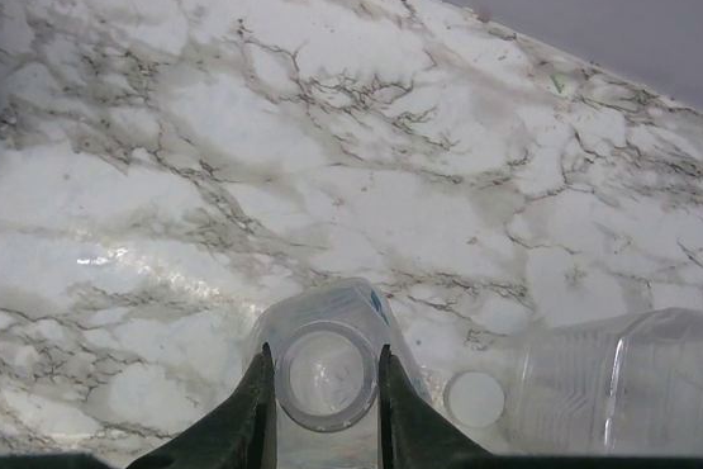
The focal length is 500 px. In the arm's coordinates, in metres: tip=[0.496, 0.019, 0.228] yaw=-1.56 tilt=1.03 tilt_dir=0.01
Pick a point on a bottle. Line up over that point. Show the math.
Bottle: pixel (659, 382)
Going straight down, the gripper lands at: (333, 365)
Offset right in the picture ≈ 0.118 m
Offset up in the picture ≈ -0.007 m
Picture right, in the arm's axes = (cos(yaw), sin(yaw)) = (cos(-1.56), sin(-1.56)) = (0.011, -1.000)
Picture up, in the arm's axes = (-sin(yaw), cos(yaw)) = (1.000, 0.011)
Move = offset right × picture right + offset up × picture up = 0.118 × (0.011, -1.000) + (-0.007) × (1.000, 0.011) = (-0.006, -0.118) m
Target = tip + move = (0.496, 0.019) + (-0.006, -0.118) = (0.490, -0.099) m
Length of the move = √((-0.006)² + (-0.118)²) = 0.118 m
Already lined up (within 0.02 m)? 0.118 ≥ 0.02, so no
